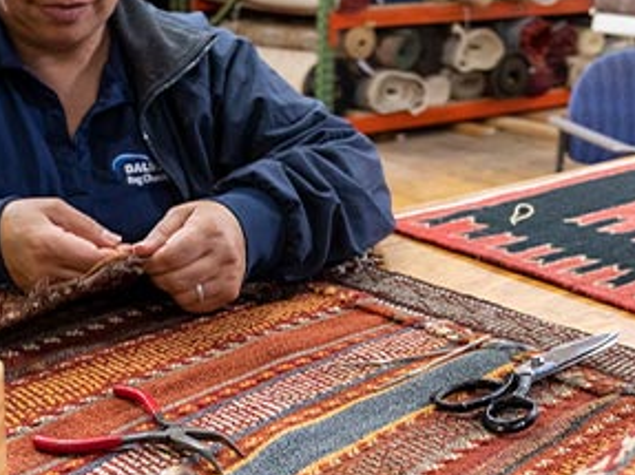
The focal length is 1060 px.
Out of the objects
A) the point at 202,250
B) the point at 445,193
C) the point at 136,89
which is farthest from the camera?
the point at 445,193

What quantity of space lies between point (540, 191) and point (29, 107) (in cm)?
87

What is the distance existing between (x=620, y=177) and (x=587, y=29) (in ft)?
13.2

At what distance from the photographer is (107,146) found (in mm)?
1396

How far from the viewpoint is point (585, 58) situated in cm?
567

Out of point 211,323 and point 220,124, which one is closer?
point 211,323

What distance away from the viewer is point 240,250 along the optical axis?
1.20 meters

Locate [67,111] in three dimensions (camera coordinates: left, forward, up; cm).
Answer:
(33, 138, 17)

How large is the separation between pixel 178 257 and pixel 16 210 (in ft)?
0.61

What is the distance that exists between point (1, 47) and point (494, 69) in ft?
14.2

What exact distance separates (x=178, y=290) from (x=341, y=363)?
0.21 metres

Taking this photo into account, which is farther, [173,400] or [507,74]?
[507,74]

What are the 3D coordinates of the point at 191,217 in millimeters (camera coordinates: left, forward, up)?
(142, 1186, 22)

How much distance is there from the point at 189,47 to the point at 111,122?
144 millimetres

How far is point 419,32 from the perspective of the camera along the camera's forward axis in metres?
5.19

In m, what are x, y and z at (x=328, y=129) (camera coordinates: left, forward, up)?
(-0.01, 1.49, 0.15)

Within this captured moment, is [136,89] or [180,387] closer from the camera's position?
[180,387]

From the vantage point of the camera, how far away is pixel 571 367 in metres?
1.07

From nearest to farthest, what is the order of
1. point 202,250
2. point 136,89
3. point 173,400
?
point 173,400 < point 202,250 < point 136,89

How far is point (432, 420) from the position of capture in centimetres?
96

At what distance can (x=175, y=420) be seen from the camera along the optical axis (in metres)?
0.93

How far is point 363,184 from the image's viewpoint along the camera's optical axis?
1.40 metres

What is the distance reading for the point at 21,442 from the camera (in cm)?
89
